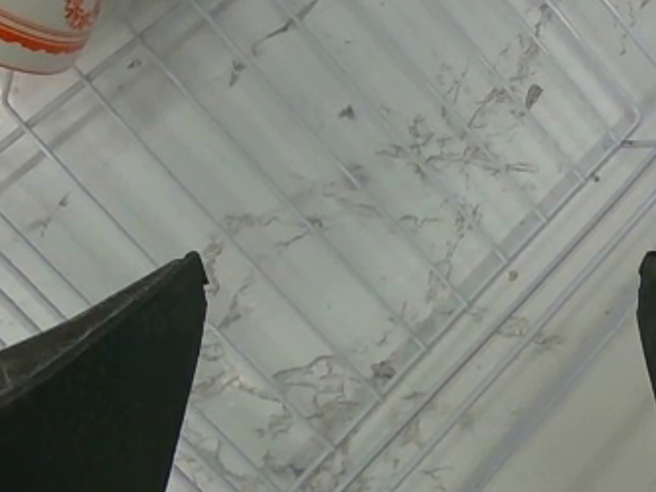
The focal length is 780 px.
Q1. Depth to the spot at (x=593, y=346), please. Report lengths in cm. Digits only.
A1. 40.4

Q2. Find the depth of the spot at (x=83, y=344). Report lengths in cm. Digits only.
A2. 10.8

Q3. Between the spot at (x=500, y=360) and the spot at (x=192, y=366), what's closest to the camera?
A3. spot at (x=192, y=366)

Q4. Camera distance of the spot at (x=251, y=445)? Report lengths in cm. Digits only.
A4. 37.5

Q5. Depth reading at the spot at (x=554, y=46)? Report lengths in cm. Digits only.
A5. 39.9

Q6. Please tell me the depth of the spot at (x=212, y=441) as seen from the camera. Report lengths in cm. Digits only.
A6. 37.2

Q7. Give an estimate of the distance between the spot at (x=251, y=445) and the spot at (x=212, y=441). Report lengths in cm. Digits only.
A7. 1.8

